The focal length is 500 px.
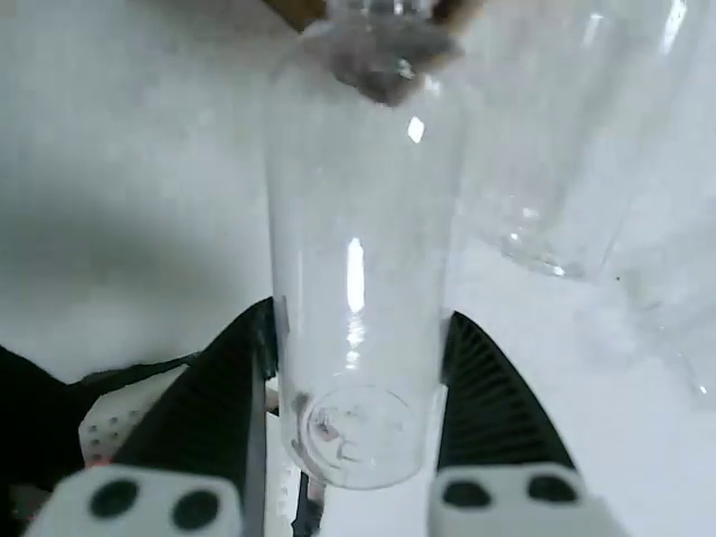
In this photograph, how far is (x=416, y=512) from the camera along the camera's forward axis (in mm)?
276

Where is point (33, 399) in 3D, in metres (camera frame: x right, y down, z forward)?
(-0.147, 0.058, 0.222)

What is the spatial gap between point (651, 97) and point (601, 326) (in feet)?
0.32

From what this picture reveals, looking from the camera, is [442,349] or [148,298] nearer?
[442,349]

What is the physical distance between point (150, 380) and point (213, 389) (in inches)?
4.53

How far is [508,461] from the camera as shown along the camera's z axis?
0.10 meters

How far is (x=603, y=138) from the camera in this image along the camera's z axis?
192mm

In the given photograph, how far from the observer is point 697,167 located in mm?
196

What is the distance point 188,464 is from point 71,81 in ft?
0.50

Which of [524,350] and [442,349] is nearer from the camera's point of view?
[442,349]

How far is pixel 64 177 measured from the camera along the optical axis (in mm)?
197

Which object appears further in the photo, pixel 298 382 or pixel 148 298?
pixel 148 298

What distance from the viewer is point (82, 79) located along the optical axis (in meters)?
0.18

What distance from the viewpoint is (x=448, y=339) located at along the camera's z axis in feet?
0.51

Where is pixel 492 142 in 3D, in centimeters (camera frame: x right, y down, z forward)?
(4.8, -4.8, 19.3)

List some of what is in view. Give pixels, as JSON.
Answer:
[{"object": "clear bottle", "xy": [358, 281]}]

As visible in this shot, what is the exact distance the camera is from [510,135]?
0.631 ft
